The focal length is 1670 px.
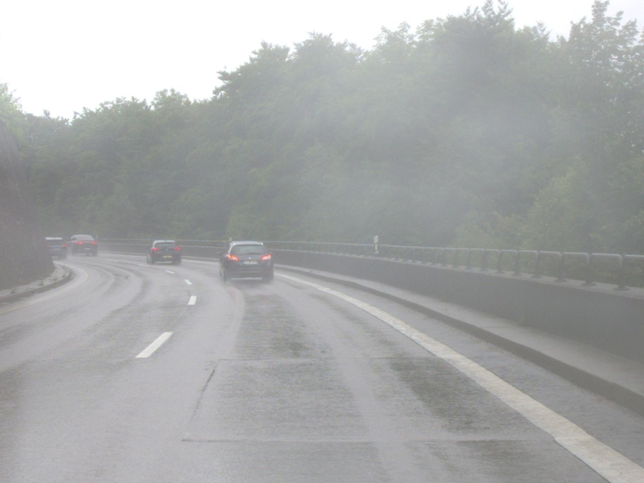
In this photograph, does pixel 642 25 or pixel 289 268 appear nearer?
pixel 642 25

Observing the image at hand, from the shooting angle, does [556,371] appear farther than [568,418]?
Yes

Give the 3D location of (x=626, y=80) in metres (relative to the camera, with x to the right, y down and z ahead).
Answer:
(8.25, -4.33, 45.35)

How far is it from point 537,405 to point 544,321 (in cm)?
934

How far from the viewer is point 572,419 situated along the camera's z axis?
13841 mm

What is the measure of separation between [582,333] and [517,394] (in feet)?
19.3

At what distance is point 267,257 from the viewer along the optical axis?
190ft

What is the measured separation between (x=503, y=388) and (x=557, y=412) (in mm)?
2198

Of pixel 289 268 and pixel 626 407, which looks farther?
pixel 289 268

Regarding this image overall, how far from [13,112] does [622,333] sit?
48103 mm

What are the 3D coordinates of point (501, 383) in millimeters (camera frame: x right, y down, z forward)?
(1846, 1448, 17141)

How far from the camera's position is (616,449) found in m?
12.0

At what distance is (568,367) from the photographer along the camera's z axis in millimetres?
18155

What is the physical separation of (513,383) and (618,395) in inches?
85.5

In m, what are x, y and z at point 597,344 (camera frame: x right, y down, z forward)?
(3.39, 1.26, 20.63)

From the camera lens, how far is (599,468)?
1111 centimetres

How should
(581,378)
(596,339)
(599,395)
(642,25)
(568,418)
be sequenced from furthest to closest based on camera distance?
(642,25)
(596,339)
(581,378)
(599,395)
(568,418)

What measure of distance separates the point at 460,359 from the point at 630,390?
572 centimetres

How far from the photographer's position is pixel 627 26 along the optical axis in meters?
44.8

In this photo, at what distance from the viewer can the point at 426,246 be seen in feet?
241

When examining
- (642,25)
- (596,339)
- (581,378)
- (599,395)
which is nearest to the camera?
(599,395)

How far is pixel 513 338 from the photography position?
22683mm

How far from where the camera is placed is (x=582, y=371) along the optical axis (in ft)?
56.8
